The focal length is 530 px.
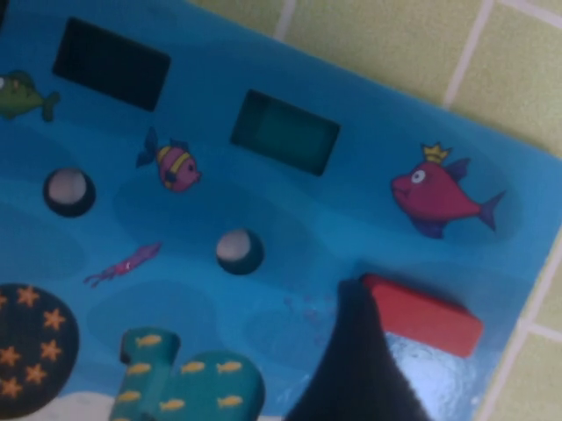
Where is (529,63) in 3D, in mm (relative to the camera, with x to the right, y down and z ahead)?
(70, -42, 148)

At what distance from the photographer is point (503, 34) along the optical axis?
146 millimetres

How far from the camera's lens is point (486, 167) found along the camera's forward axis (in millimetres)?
150

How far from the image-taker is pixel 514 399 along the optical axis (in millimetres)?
165

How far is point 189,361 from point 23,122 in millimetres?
80

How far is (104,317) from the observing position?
0.150 meters

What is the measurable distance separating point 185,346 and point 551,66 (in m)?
0.130

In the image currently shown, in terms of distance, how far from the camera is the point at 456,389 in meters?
0.160

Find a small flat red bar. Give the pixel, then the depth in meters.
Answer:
(422, 315), 0.149 meters

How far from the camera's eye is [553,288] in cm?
16.0

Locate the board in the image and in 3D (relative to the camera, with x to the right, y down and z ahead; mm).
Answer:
(263, 219), at (-3, 1, 148)

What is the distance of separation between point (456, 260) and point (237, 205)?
65mm

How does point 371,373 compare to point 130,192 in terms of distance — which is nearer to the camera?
point 371,373

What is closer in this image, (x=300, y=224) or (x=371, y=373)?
(x=371, y=373)

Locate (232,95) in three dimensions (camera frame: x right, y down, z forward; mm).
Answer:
(-11, -33, 142)

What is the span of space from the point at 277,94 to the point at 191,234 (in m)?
0.045

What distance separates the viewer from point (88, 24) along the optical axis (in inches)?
5.42

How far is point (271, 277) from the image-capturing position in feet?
0.495

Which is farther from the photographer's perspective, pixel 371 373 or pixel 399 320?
pixel 399 320
